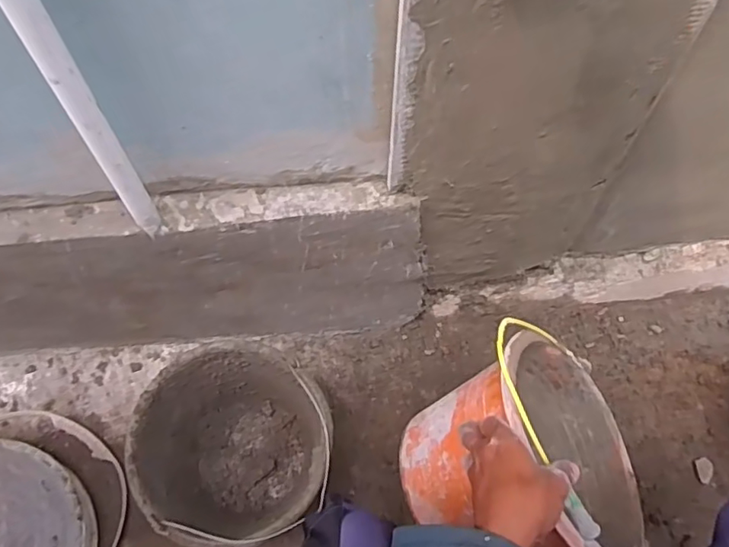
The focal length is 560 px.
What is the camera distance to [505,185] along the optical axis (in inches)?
25.04

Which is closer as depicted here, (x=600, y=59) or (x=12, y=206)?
(x=600, y=59)

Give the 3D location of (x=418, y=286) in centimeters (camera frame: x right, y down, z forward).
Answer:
(7.7, 2.0, 80.2)

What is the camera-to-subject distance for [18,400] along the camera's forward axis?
807 mm

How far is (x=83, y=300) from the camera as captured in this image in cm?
71.6

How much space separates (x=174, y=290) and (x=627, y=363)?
0.702m

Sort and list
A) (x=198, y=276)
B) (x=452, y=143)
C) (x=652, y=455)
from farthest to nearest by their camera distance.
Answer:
1. (x=652, y=455)
2. (x=198, y=276)
3. (x=452, y=143)

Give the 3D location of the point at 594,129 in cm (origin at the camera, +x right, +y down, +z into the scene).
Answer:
(22.9, -14.1, 57.4)

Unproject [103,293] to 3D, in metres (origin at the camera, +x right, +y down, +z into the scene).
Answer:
(-0.328, 0.027, 0.692)

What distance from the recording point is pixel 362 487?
792 mm

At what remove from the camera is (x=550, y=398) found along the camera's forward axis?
28.95 inches

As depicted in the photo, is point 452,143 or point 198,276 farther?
point 198,276

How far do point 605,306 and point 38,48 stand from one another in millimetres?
842

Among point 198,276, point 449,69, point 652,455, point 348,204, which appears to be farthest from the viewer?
point 652,455

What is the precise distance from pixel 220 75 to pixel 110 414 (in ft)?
1.817

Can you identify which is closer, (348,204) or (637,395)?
(348,204)

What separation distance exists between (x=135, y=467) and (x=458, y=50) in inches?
22.85

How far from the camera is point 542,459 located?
517mm

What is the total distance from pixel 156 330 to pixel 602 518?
2.112 ft

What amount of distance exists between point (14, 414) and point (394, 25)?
2.475 feet

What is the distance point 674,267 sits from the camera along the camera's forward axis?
0.869 m

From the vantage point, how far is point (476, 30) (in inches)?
18.16

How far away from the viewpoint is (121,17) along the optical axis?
0.438m
